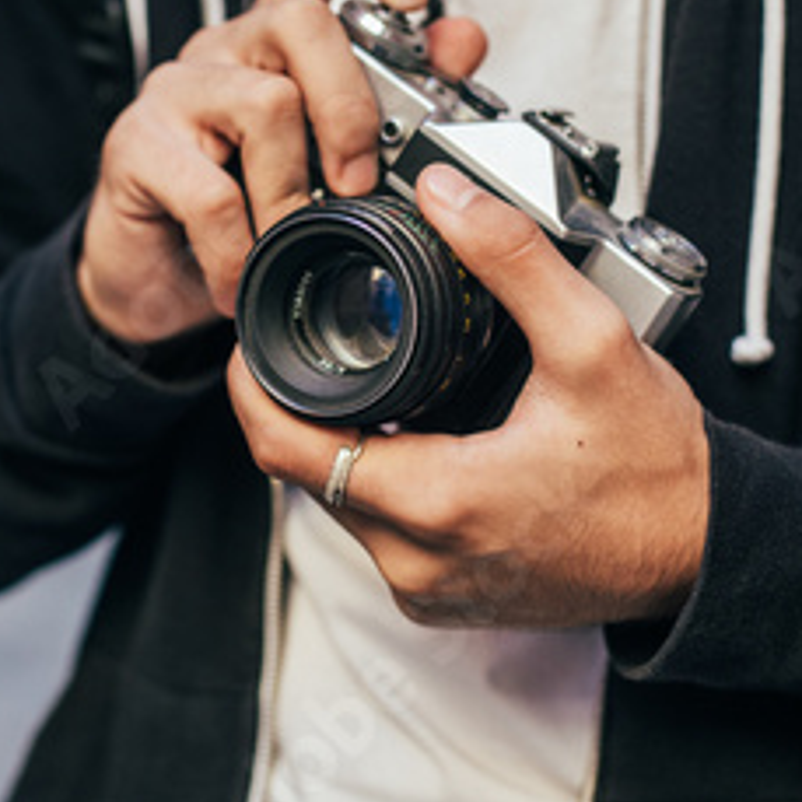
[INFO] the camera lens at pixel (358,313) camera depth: 57.1 centimetres
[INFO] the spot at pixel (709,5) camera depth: 59.1 centimetres
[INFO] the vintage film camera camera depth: 53.3 centimetres
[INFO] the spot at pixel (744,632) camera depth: 52.5 centimetres
